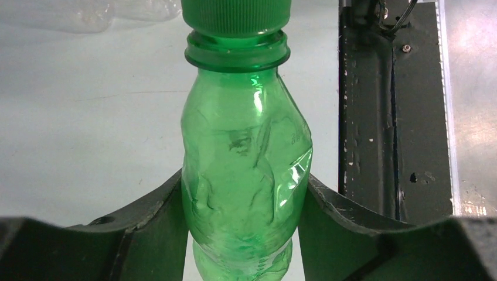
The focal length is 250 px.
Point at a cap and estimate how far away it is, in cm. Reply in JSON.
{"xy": [228, 19], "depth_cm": 6.0}
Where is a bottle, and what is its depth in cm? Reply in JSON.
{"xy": [247, 141], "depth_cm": 7.8}
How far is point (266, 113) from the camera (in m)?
0.078
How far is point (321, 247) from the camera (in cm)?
8.8
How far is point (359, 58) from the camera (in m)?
0.324
